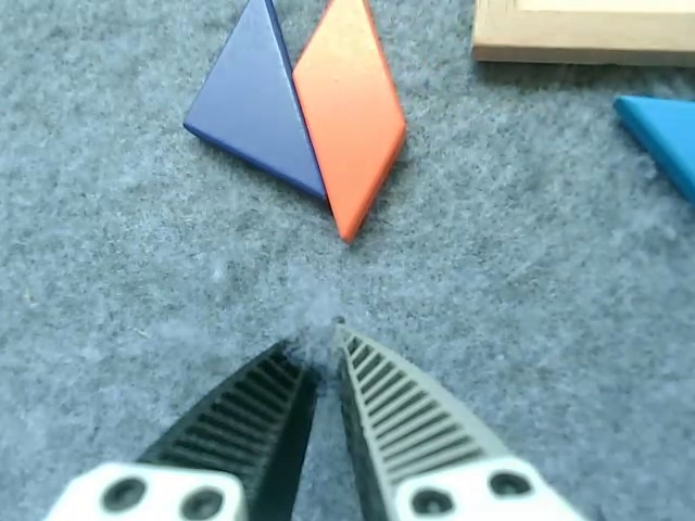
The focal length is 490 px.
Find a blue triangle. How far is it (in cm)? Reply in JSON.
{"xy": [244, 111], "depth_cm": 13.7}
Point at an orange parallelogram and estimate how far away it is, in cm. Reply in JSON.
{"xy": [345, 91], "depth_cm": 13.2}
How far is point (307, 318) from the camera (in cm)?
14.0
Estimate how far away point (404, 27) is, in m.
0.141
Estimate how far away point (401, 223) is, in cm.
13.8
